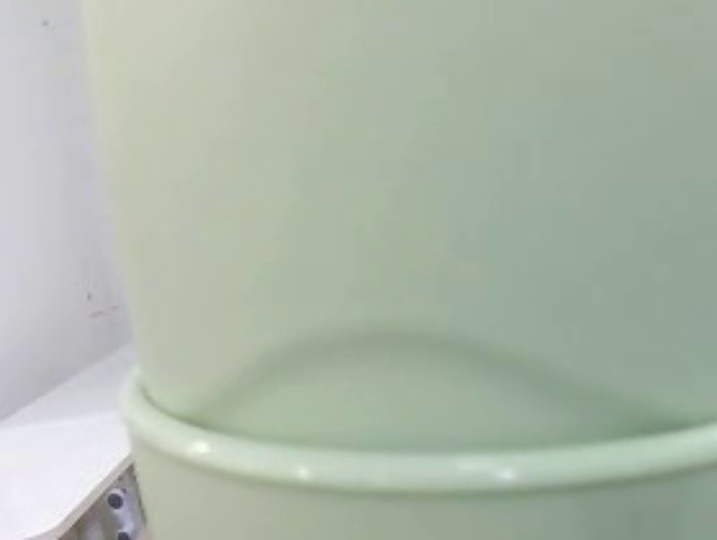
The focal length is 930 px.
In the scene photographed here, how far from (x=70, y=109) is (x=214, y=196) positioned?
3.658m

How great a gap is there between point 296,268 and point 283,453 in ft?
0.049

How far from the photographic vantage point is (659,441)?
6.8cm

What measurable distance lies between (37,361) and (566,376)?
2.909m

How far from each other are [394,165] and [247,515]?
31 mm

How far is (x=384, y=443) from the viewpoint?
7.0 cm

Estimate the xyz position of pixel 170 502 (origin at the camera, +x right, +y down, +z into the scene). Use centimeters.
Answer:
(-1.7, 2.1, 8.2)

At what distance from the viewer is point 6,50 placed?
2.953m

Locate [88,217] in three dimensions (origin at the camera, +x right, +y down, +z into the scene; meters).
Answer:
(-1.039, -0.219, 3.504)

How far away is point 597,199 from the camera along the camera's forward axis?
6.5cm

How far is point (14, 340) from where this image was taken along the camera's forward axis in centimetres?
265.4

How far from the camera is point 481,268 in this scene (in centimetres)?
6.6

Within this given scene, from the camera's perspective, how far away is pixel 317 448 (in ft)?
0.237

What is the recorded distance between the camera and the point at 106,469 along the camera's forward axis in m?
1.191

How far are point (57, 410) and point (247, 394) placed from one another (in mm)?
2339

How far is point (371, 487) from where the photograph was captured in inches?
2.71

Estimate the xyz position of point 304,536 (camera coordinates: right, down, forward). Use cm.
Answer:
(-0.5, 2.1, 7.2)

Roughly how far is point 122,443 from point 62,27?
8.735ft
